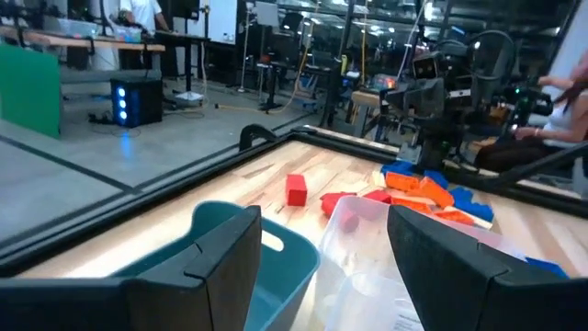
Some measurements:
Operator: Along the viewing direction, how far away is the spot at pixel <205, 58>? Spell it out.
Robot: Four hundred sixty-one centimetres
Operator: Is the camera closer to the spot at pixel <385, 161> than to the spot at pixel <87, 183>?
Robot: Yes
Operator: Does the spot at pixel <216, 164> or the spot at pixel <330, 51> sit farther from the camera?
Robot: The spot at pixel <330, 51>
Operator: What's the as-the-crow-flies distance from the spot at pixel <205, 58> to the spot at pixel <0, 234>? Spell it out.
Robot: Three hundred seventy-three centimetres
Operator: Which object has the greater depth, the spot at pixel <200, 126> or the spot at pixel <0, 234>?
Robot: The spot at pixel <200, 126>
Operator: What distance is there between the spot at pixel <330, 51> and the spot at pixel <216, 164>? Spell it out.
Robot: Four hundred three centimetres
Operator: If I drew a straight line from the spot at pixel <385, 161> to the spot at pixel <87, 183>, how long would it be? Spell it out.
Robot: Two hundred fourteen centimetres
